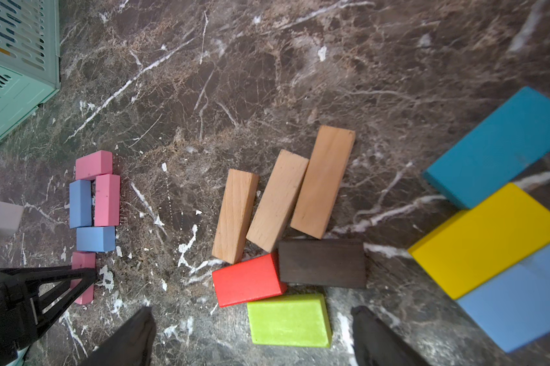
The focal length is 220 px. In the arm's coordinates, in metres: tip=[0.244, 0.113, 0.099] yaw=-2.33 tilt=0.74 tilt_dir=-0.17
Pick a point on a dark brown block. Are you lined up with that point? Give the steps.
Dark brown block: pixel (326, 262)
Going straight down, the gripper lands at: (299, 281)
Gap right in the image ≈ 0.020 m
Gap up in the image ≈ 0.015 m
Image right, in the arm's axes = (cos(yaw), sin(yaw)) = (cos(-2.33), sin(-2.33)) = (-0.688, -0.725)
Image up, in the arm's axes = (-sin(yaw), cos(yaw)) = (0.725, -0.688)
Move = gap right × image right + gap up × image up = 0.020 × (-0.688, -0.725) + 0.015 × (0.725, -0.688) = (-0.003, -0.025) m
New position = tip + move = (0.244, 0.113) + (-0.003, -0.025) = (0.241, 0.088) m
Length of the move = √((-0.003)² + (-0.025)²) = 0.025 m
Lined up (within 0.02 m)? 0.025 ≥ 0.02, so no
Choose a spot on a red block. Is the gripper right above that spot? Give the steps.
Red block: pixel (248, 281)
Going straight down, the gripper lands at: (299, 281)
Gap right in the image ≈ -0.042 m
Gap up in the image ≈ -0.004 m
Image right, in the arm's axes = (cos(yaw), sin(yaw)) = (cos(-2.33), sin(-2.33)) = (-0.688, -0.725)
Image up, in the arm's axes = (-sin(yaw), cos(yaw)) = (0.725, -0.688)
Move = gap right × image right + gap up × image up = -0.042 × (-0.688, -0.725) + (-0.004) × (0.725, -0.688) = (0.026, 0.033) m
New position = tip + move = (0.244, 0.113) + (0.026, 0.033) = (0.270, 0.146) m
Length of the move = √(0.026² + 0.033²) = 0.042 m
Lined up (within 0.02 m)? 0.042 ≥ 0.02, so no
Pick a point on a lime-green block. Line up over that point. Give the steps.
Lime-green block: pixel (290, 320)
Going straight down, the gripper lands at: (299, 281)
Gap right in the image ≈ -0.008 m
Gap up in the image ≈ -0.027 m
Image right, in the arm's axes = (cos(yaw), sin(yaw)) = (cos(-2.33), sin(-2.33)) = (-0.688, -0.725)
Image up, in the arm's axes = (-sin(yaw), cos(yaw)) = (0.725, -0.688)
Move = gap right × image right + gap up × image up = -0.008 × (-0.688, -0.725) + (-0.027) × (0.725, -0.688) = (-0.014, 0.024) m
New position = tip + move = (0.244, 0.113) + (-0.014, 0.024) = (0.230, 0.137) m
Length of the move = √((-0.014)² + 0.024²) = 0.028 m
Lined up already (within 0.02 m)? 0.028 ≥ 0.02, so no
